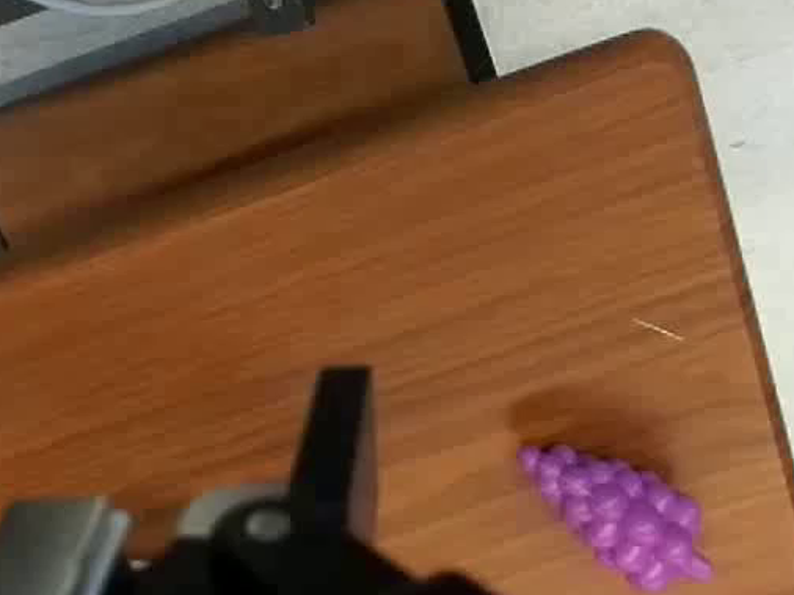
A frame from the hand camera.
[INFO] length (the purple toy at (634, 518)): 8.6 cm.
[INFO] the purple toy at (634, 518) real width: 3.4 cm.
